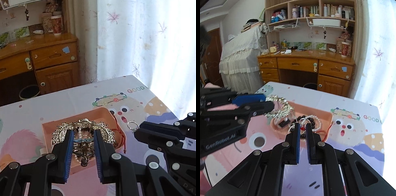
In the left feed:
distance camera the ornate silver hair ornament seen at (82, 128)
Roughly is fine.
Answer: 143 millimetres
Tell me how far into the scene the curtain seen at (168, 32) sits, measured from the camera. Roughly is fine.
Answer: 326 millimetres
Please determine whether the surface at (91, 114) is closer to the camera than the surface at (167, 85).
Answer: yep
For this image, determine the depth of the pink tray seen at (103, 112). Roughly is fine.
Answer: 345 millimetres
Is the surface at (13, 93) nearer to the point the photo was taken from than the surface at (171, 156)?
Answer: nope
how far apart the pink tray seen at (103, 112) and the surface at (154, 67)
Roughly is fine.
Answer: 264 millimetres
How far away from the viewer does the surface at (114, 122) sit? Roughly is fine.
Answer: 312 millimetres
